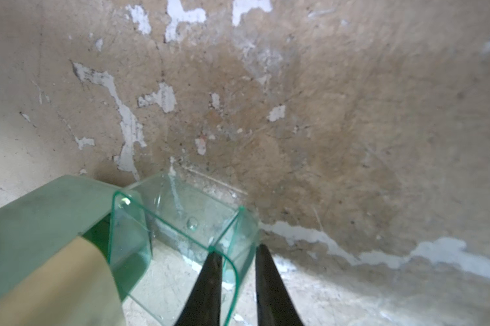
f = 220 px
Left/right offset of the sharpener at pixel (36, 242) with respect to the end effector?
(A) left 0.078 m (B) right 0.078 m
A
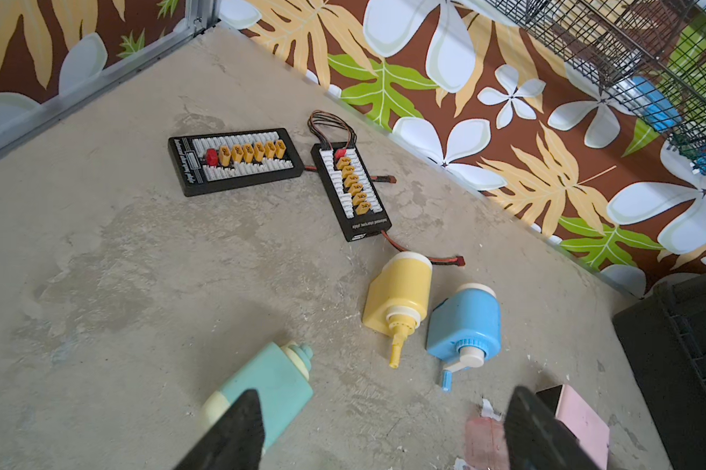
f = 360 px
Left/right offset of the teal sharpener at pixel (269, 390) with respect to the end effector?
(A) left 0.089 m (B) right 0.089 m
A
